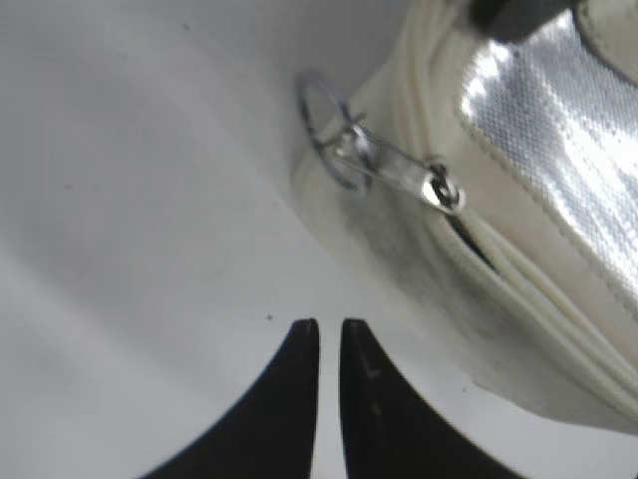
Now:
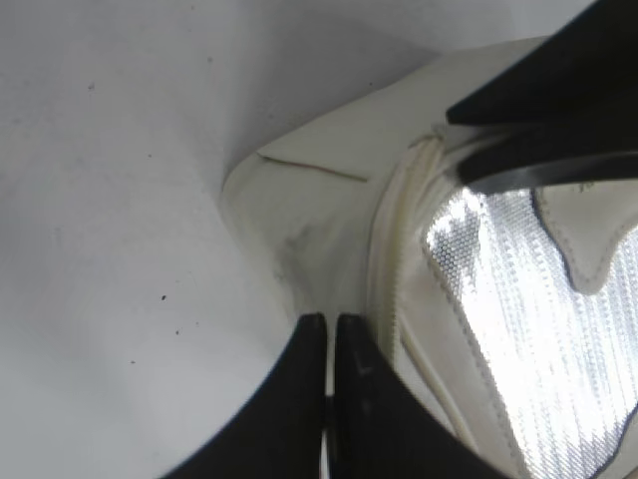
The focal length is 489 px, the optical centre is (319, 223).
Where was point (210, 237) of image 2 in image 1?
[289, 238]
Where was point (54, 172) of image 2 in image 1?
[131, 215]
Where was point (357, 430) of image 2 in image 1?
on the gripper
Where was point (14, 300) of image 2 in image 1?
[128, 342]
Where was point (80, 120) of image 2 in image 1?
[141, 162]
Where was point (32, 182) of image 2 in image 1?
[115, 229]
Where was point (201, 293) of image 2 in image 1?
[297, 297]
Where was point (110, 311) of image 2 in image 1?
[215, 334]
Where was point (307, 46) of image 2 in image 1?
[328, 27]
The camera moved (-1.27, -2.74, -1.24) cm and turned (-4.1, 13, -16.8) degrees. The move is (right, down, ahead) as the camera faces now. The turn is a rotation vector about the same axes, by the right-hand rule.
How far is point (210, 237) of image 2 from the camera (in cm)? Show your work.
In image 1: (289, 238)
Lens distortion: small
Corrected for the turn = (289, 238) rotated by (4.1, -13, 16.8) degrees = (178, 177)
Shift in y = 177 − 237 = -60 px
Pixels from centre = 177 − 223 = -46 px
Depth = (focal length × move down − pixels from centre × move ahead) / shift = (489 × (-2.74) − (-46) × (-1.24)) / (-60) = (-1339.86 − 57.04) / (-60) = -1396.9 / (-60) = 23.3 cm
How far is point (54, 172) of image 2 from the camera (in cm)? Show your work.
In image 1: (131, 215)
Lens distortion: small
Corrected for the turn = (131, 215) rotated by (4.1, -13, 16.8) degrees = (6, 98)
Shift in y = 98 − 172 = -74 px
Pixels from centre = 98 − 223 = -125 px
Depth = (focal length × move down − pixels from centre × move ahead) / shift = (489 × (-2.74) − (-125) × (-1.24)) / (-74) = (-1339.86 − 155) / (-74) = -1494.86 / (-74) = 20.2 cm
